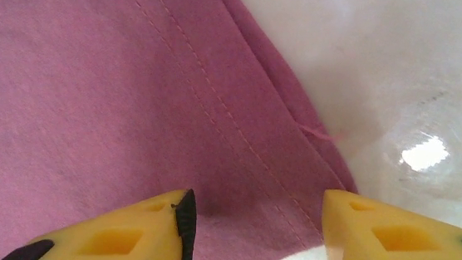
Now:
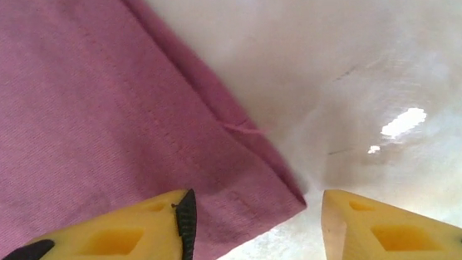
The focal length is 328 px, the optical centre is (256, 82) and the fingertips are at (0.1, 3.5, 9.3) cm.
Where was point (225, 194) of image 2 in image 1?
[287, 200]
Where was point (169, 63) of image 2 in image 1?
[252, 56]
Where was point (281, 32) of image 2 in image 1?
[371, 46]
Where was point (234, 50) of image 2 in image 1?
[320, 55]
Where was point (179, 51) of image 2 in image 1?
[263, 45]
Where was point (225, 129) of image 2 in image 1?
[301, 130]
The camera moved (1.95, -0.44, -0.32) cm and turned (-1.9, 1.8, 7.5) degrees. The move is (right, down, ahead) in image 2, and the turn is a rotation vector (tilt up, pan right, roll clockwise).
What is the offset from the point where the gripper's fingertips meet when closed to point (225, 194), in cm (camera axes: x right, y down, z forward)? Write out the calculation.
In image 1: (287, 200)
Lens distortion: small
With the camera's turn undone = (287, 200) rotated by (1.9, -1.8, -7.5) degrees = (291, 183)
Parallax in x = 291 - 225 = 66 px
Pixels from centre = 291 - 256 = 35 px
Depth = (focal length * move right - pixels from centre * move ahead) / parallax = (328 * 1.95 - 35 * (-0.32)) / 66 = (639.6 - (-11.2)) / 66 = 650.8 / 66 = 9.9 cm
Right of the camera = (x - centre x) * depth / focal length = (225 - 256) * 9.9 / 328 = -0.9 cm
Down from the camera = (y - centre y) * depth / focal length = (194 - 82) * 9.9 / 328 = 3.4 cm
Offset = (right, down, depth) - fingertips = (-0.9, 3.4, 9.9) - (0.1, 3.5, 9.3) = (-1.0, -0.1, 0.6) cm
Would closing now pinch that exact spot? maybe
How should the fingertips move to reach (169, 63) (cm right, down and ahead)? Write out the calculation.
In image 1: (252, 56)
Lens distortion: small
With the camera's turn undone = (252, 56) rotated by (1.9, -1.8, -7.5) degrees = (238, 46)
Parallax in x = 238 - 169 = 69 px
Pixels from centre = 238 - 256 = -18 px
Depth = (focal length * move right - pixels from centre * move ahead) / parallax = (328 * 1.95 - (-18) * (-0.32)) / 69 = (639.6 - 5.76) / 69 = 633.84 / 69 = 9.2 cm
Right of the camera = (x - centre x) * depth / focal length = (169 - 256) * 9.2 / 328 = -2.4 cm
Down from the camera = (y - centre y) * depth / focal length = (63 - 82) * 9.2 / 328 = -0.5 cm
Offset = (right, down, depth) - fingertips = (-2.4, -0.5, 9.2) - (0.1, 3.5, 9.3) = (-2.5, -4.0, -0.1) cm
Would closing now pinch that exact spot? no
